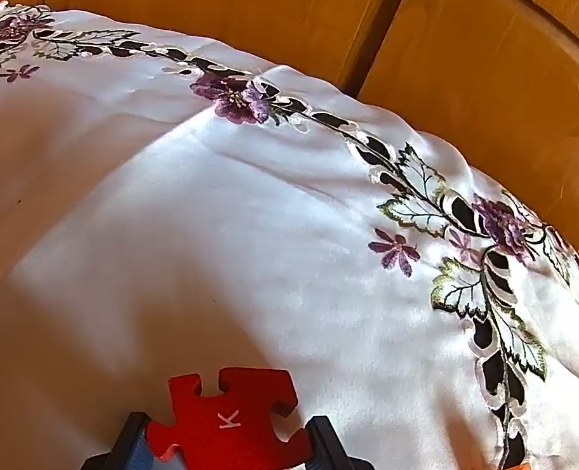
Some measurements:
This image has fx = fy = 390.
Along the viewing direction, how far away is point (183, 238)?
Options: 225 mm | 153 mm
153 mm
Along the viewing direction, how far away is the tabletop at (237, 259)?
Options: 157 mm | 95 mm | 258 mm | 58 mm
157 mm
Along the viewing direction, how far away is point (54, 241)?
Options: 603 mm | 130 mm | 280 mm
130 mm
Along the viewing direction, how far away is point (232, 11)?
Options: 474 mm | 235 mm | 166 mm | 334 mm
334 mm
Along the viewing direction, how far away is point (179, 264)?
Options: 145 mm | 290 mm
145 mm
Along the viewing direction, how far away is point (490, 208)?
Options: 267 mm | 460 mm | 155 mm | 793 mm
267 mm
